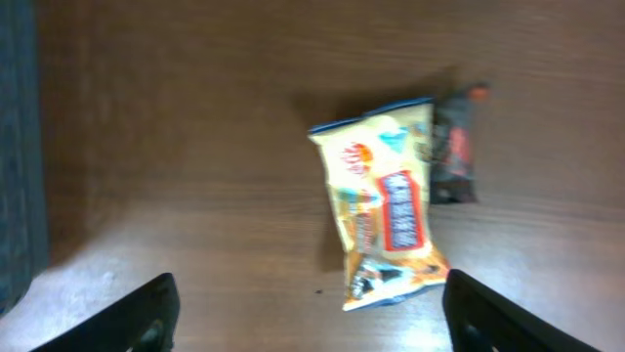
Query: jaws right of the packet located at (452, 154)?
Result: No
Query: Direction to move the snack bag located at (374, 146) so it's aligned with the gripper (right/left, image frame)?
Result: left
